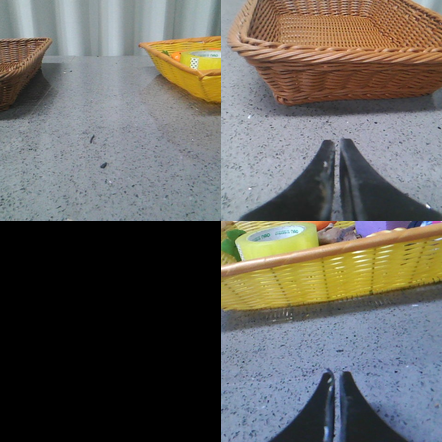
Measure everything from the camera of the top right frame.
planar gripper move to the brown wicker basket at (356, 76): right by 19 mm, up by 19 mm
